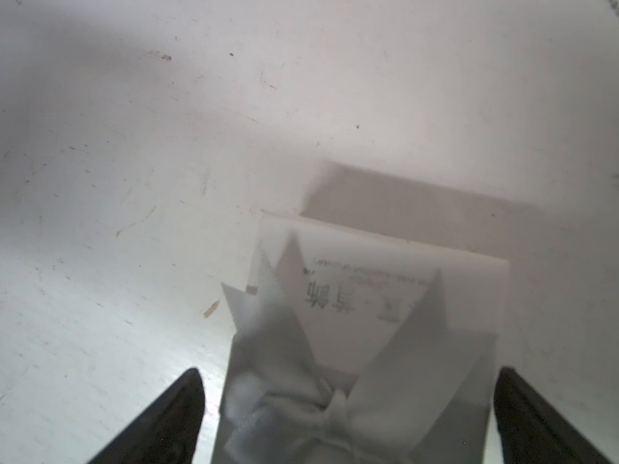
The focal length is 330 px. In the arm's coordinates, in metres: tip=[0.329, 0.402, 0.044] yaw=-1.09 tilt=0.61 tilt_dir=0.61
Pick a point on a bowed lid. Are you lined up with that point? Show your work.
Bowed lid: at (370, 313)
Spot straight below the gripper: (351, 385)
Error right in the picture ≈ 0.006 m
Error up in the picture ≈ 0.020 m
Picture right, in the arm's axes = (cos(yaw), sin(yaw)) = (cos(-1.09), sin(-1.09)) = (0.462, -0.887)
Picture up, in the arm's axes = (-sin(yaw), cos(yaw)) = (0.887, 0.462)
Move = error right × picture right + error up × picture up = 0.006 × (0.462, -0.887) + 0.020 × (0.887, 0.462) = (0.021, 0.004) m
New position = tip + move = (0.329, 0.402) + (0.021, 0.004) = (0.350, 0.406) m
Distance to move = √(0.021² + 0.004²) = 0.021 m
Lined up (within 0.02 m)? 0.021 ≥ 0.02, so no
